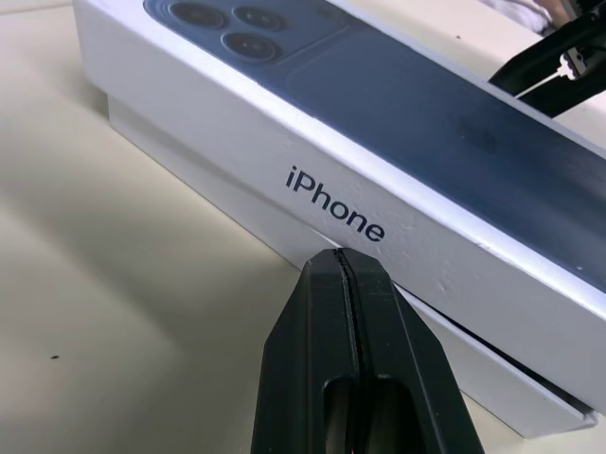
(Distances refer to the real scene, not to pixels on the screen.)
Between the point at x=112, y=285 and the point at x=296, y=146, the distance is 0.064 m.
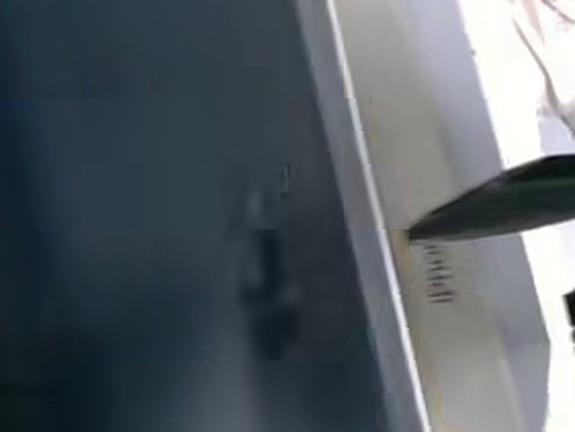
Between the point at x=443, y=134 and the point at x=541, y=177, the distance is 0.100 m.
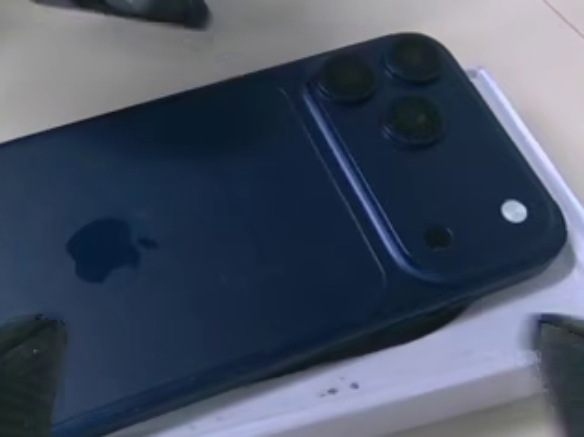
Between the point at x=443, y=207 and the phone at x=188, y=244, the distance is 0.062 m.
